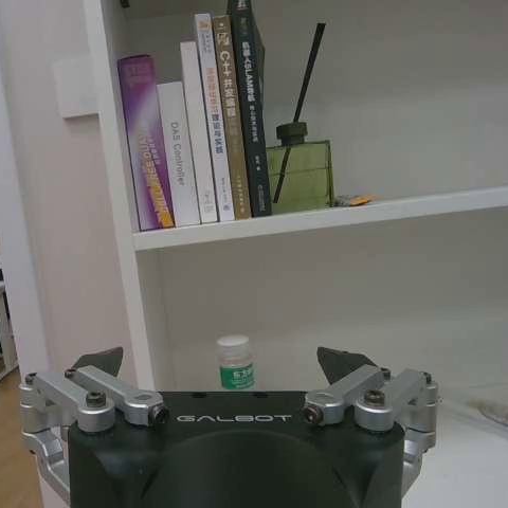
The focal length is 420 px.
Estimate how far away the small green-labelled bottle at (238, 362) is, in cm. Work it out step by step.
True size ≈ 3.9 cm
Edge pixels: (219, 364), (252, 361)
Apparent size = √((252 − 219)² + (364 − 361)²) = 33 px
Depth = focal length × true size / apparent size = 420 × 3.9 / 33 = 49.6 cm
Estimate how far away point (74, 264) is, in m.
0.701
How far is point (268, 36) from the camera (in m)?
0.653
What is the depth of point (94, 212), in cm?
69.0
